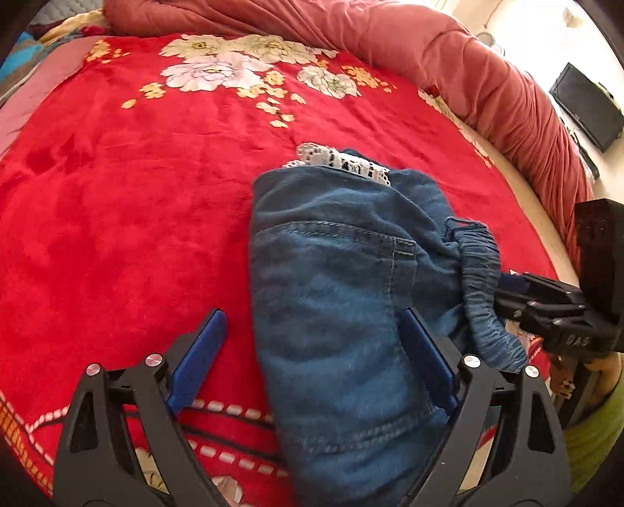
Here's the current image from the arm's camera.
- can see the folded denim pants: True.
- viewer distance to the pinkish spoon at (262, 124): Not in this picture.
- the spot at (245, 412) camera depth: 8.8 centimeters.
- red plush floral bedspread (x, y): (117, 203)
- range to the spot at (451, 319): 10.7 centimeters.
